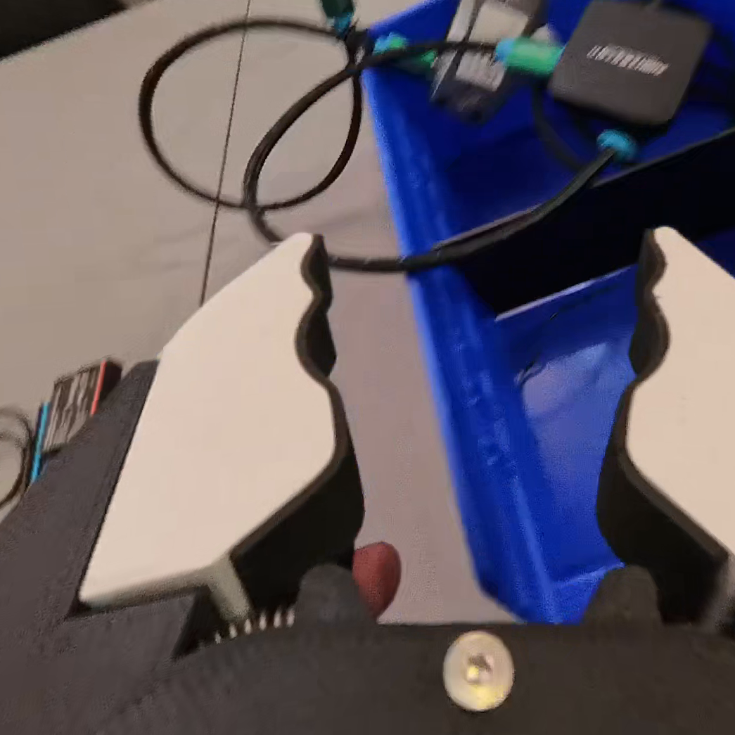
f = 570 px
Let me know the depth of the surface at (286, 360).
9.3 cm
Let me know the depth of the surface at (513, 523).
19.9 cm
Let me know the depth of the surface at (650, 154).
29.4 cm
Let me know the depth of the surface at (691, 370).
7.8 cm
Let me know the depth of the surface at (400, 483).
30.1 cm
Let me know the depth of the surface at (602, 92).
22.8 cm
